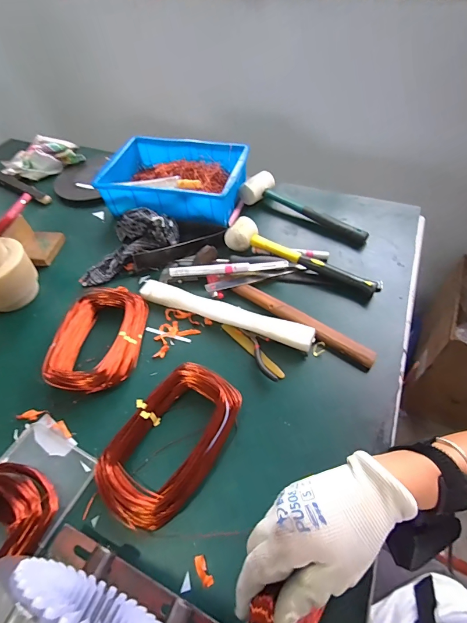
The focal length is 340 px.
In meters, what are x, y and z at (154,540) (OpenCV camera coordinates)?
(-0.087, 0.254, 0.380)

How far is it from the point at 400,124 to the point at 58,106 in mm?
1380

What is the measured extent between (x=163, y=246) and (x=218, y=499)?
0.44 metres

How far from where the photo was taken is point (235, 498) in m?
0.40

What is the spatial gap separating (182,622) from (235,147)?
0.78 m

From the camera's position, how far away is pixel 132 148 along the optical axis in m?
0.80

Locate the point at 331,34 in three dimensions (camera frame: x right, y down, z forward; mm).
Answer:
(303, -855, 1012)

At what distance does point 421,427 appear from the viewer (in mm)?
1209

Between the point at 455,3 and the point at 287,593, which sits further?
the point at 455,3

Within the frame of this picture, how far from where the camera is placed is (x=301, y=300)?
59.7 centimetres

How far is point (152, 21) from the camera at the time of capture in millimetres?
1073

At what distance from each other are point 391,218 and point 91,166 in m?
0.75

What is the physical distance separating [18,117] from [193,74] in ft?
2.69

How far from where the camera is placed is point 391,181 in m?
1.45

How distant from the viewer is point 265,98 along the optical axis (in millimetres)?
1190

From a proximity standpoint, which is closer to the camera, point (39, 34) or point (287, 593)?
point (287, 593)

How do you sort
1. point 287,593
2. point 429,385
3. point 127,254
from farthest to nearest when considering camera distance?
point 429,385, point 127,254, point 287,593

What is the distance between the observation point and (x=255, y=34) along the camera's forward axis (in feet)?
3.44

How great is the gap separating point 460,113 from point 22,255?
1.48 meters

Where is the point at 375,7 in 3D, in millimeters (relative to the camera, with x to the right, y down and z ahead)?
(397, -847, 910)

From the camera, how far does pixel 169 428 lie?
0.46m

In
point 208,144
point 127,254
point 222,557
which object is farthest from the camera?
point 208,144

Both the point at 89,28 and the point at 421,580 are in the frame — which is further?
the point at 89,28
